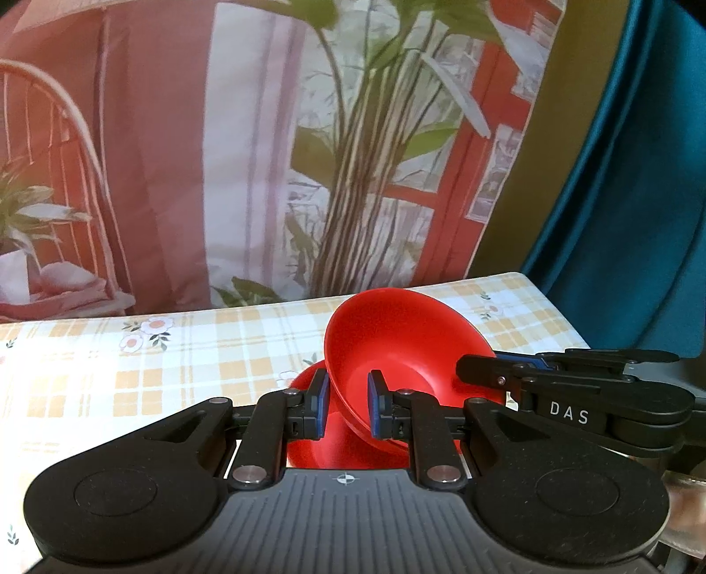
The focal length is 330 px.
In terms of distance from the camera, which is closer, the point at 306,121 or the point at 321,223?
the point at 306,121

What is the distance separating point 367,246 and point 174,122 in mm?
270

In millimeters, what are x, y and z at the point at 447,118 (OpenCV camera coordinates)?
(118, -196, 313)

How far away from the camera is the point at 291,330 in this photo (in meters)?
0.329

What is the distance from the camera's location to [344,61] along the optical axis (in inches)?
9.84

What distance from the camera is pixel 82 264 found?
0.309m

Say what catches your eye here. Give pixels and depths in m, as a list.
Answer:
- red bowl [397, 349]: 0.210 m

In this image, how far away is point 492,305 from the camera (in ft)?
1.354

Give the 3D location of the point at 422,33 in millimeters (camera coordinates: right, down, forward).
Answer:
(80, -257, 238)

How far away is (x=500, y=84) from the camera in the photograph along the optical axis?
29.0 centimetres

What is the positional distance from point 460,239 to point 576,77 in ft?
1.054

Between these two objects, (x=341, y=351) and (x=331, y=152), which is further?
(x=331, y=152)

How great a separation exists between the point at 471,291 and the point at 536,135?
0.258 meters

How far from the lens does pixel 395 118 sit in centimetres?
30.0

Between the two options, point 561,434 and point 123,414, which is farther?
point 123,414

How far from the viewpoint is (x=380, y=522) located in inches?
1.83

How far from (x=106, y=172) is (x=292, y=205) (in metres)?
0.210

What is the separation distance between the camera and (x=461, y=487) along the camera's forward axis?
0.054 metres
